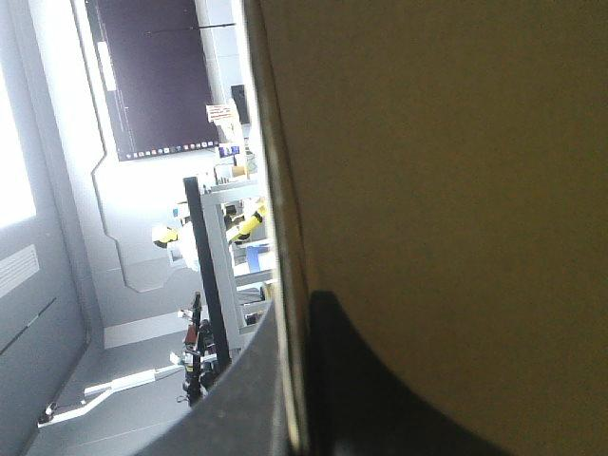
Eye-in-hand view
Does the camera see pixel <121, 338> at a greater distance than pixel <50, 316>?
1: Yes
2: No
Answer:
1
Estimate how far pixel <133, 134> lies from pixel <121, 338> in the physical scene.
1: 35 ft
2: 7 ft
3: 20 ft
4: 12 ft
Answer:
2
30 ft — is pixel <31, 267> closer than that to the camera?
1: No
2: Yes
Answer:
2
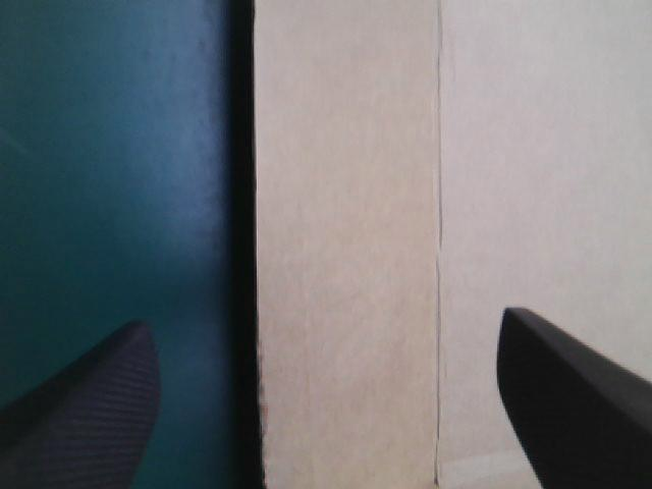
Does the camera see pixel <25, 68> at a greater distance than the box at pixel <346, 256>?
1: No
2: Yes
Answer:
1
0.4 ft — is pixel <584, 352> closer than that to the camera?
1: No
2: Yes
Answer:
2
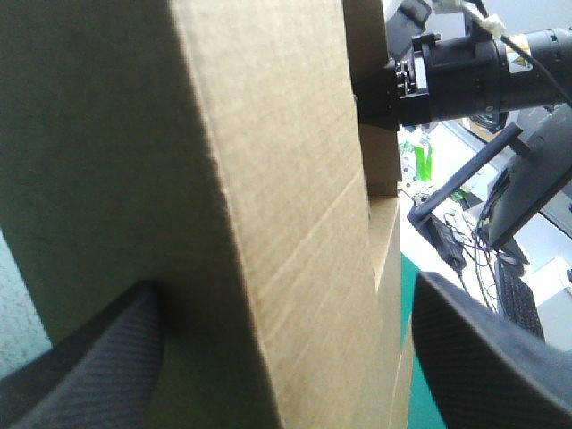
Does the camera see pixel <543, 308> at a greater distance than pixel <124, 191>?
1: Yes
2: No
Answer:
1
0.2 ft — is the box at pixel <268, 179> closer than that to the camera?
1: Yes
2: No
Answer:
2
